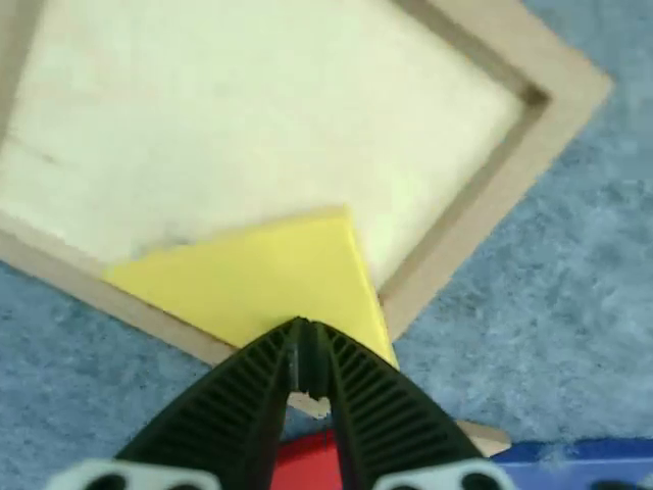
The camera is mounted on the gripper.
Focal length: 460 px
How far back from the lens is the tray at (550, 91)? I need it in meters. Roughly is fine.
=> 0.10 metres
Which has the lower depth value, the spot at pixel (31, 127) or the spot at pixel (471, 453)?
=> the spot at pixel (471, 453)
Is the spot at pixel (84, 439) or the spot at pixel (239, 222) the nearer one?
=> the spot at pixel (239, 222)
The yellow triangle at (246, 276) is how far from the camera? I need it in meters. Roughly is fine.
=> 0.12 metres
